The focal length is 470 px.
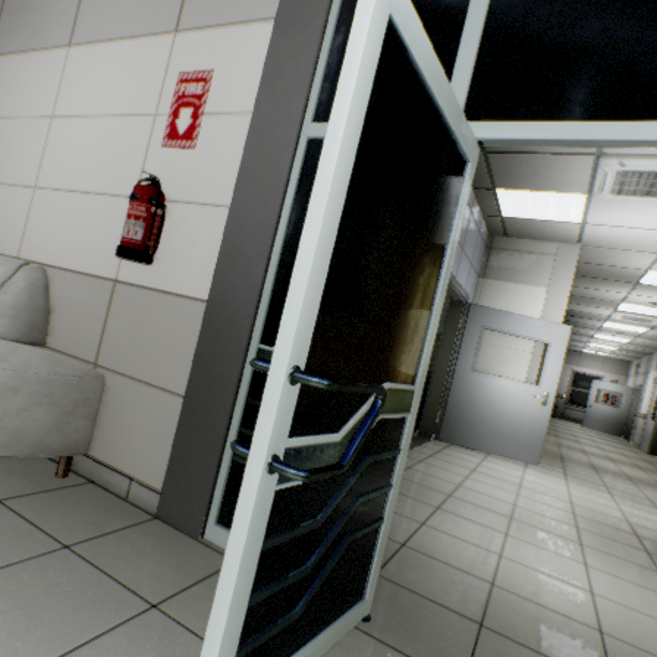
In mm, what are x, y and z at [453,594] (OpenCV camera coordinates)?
(604, 1299, 2323)

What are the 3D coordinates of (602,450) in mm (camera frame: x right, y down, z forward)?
(6604, 2985, 11829)

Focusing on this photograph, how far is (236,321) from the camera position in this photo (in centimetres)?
225

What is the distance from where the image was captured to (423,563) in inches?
102

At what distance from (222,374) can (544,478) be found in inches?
209

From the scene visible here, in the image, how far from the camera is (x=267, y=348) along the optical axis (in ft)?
7.30

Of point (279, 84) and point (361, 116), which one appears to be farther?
point (279, 84)

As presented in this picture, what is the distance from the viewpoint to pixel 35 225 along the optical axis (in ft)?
10.0

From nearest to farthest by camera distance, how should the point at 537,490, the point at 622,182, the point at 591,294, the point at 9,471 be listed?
the point at 9,471
the point at 622,182
the point at 537,490
the point at 591,294

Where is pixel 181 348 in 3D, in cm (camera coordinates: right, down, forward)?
(-78, 10, 241)

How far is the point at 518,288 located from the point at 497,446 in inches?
95.8

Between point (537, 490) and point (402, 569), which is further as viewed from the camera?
point (537, 490)

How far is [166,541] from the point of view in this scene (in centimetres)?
209

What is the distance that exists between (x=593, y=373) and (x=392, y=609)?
78.6 ft

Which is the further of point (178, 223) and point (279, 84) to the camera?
point (178, 223)

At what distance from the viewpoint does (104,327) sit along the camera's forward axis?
8.74 feet

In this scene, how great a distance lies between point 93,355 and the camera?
268 cm

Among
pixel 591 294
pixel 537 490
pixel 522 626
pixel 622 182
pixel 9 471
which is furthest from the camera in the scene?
pixel 591 294

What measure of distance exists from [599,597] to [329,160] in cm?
296

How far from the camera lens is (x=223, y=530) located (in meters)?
2.18

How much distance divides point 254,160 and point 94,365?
58.6 inches

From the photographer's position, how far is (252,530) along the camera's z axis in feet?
3.59

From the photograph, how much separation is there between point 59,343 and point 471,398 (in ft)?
18.2
